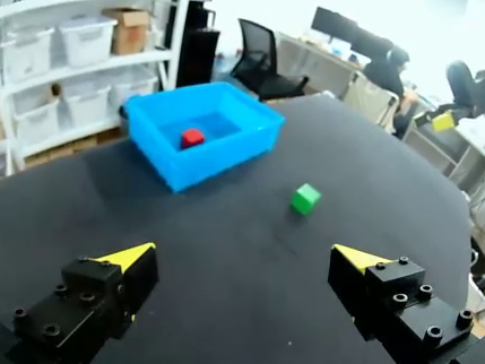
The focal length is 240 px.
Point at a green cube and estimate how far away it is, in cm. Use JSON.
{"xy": [306, 197], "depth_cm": 34.0}
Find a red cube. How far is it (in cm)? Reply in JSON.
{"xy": [191, 138], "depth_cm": 37.8}
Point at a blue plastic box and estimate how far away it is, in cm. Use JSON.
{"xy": [253, 137], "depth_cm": 38.6}
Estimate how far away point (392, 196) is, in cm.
45.0
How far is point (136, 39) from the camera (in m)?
1.149
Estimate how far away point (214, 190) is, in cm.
34.5
